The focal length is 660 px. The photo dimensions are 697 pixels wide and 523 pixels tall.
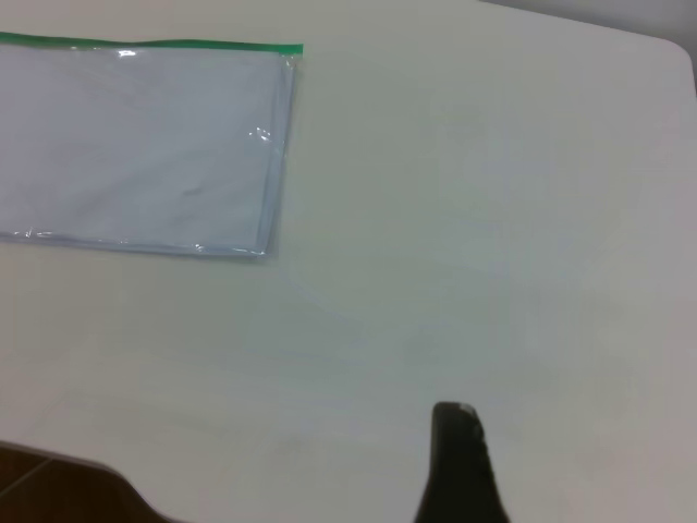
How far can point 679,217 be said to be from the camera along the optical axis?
1.901ft

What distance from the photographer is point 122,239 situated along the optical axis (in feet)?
1.714

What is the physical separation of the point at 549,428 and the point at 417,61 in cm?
36.5

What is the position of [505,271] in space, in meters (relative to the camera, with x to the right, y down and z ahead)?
(0.132, 0.004, 0.535)

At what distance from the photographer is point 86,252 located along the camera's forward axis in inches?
20.18

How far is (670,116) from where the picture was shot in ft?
2.099

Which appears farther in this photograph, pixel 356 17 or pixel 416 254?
pixel 356 17

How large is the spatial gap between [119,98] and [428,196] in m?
0.287

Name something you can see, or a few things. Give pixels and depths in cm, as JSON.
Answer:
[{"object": "bag", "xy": [143, 147], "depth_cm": 56.7}]

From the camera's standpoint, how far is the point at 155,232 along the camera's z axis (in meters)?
0.528

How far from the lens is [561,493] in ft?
1.480

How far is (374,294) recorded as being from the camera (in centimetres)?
51.4

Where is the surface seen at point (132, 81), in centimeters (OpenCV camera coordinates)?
(-19.0, -16.8, 60.3)

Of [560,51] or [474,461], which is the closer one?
[474,461]

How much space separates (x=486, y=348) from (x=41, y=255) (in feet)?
1.130

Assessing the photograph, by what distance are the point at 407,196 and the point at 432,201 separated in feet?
0.071

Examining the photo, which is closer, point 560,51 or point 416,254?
point 416,254

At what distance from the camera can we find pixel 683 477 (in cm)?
46.5
